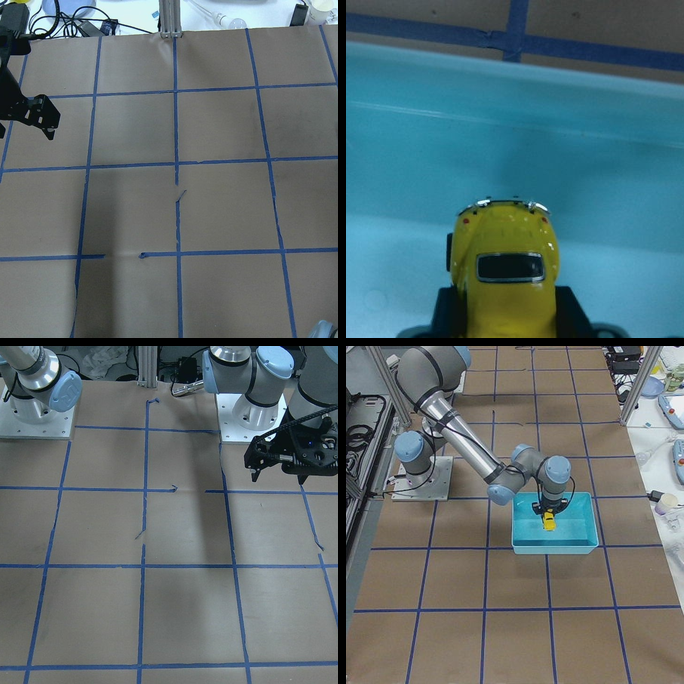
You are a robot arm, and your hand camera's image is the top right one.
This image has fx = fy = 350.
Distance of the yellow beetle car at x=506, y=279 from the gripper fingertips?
Around 0.03 m
